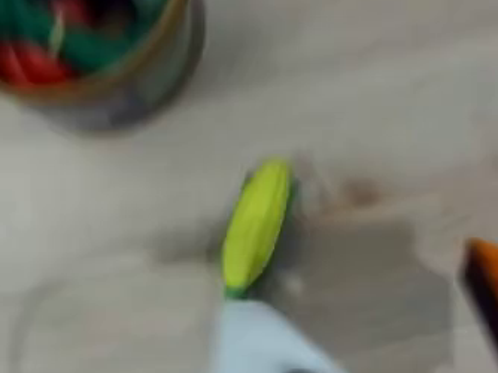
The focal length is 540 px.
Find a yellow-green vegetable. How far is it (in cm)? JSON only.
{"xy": [255, 224], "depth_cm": 33.2}
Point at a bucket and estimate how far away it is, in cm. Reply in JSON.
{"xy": [48, 30], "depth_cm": 28.2}
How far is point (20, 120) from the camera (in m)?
0.36
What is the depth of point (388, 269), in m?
0.36
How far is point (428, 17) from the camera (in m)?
0.37
